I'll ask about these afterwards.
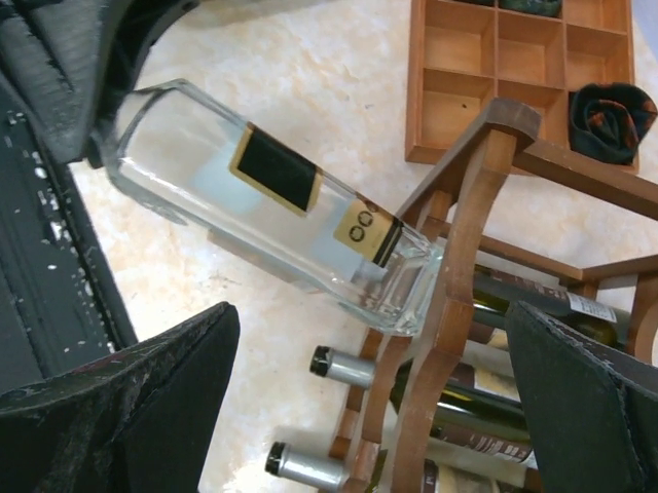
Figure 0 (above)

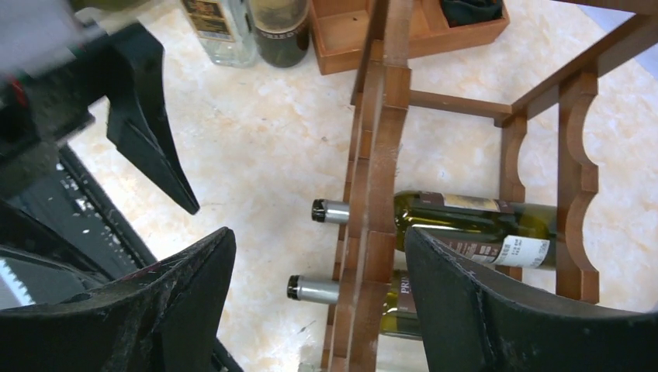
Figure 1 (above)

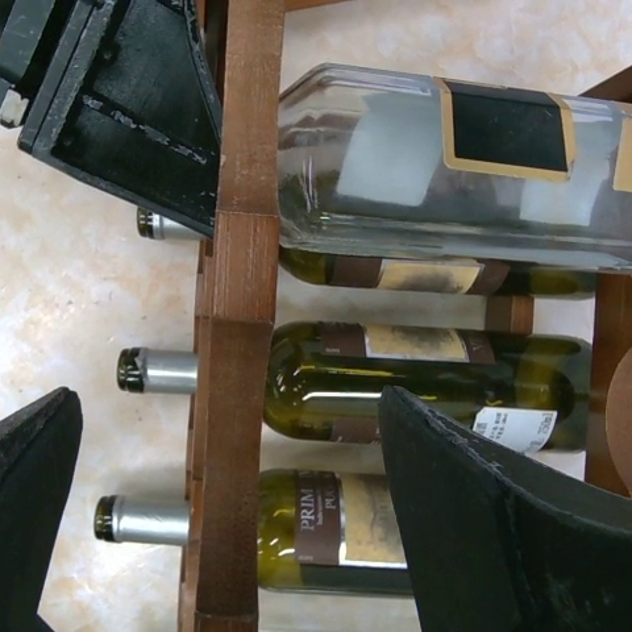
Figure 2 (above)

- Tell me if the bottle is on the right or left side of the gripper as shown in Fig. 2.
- right
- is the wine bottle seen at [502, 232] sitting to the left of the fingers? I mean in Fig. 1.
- nope
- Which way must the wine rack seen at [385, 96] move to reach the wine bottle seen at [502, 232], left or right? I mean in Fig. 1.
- right
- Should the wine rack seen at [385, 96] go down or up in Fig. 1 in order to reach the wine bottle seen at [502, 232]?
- down
